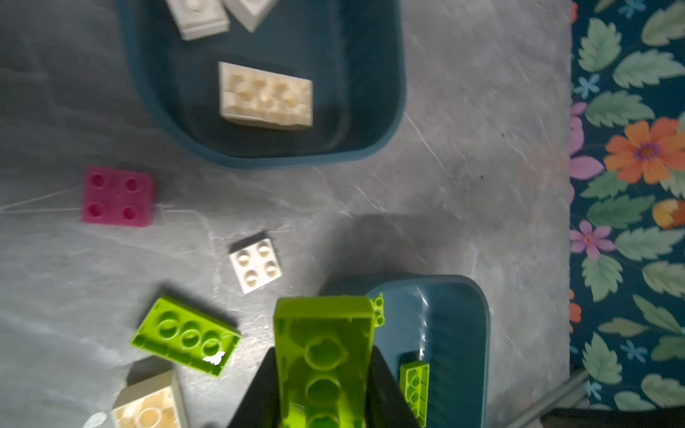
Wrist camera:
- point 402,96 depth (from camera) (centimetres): 18
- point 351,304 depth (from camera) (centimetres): 7
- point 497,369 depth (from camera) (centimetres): 36
